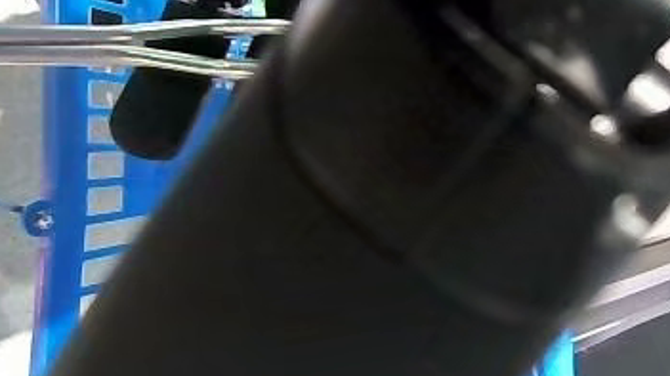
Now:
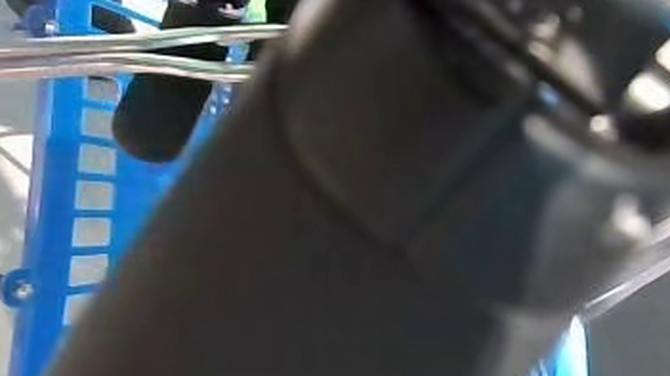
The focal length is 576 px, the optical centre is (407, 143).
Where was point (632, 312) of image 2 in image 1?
[623, 349]
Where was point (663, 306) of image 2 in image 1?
[656, 348]
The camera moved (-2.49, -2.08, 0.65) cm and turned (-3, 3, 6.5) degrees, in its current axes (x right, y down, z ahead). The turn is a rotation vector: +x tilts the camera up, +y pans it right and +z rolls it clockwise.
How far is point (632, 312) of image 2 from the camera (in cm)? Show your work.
Same point in image 1: (623, 349)
Lens distortion: small
Without the rotation = (623, 349) rotated by (3, -3, -6.5) degrees = (606, 289)
Shift in x = 606 - 632 = -26 px
Pixels from centre = 606 - 407 = 199 px
Depth = (focal length * move right - pixels from centre * move ahead) / shift = (576 * (-2.49) - 199 * 0.65) / (-26) = (-1434.24 - 129.35) / (-26) = -1563.59 / (-26) = 60.1 cm
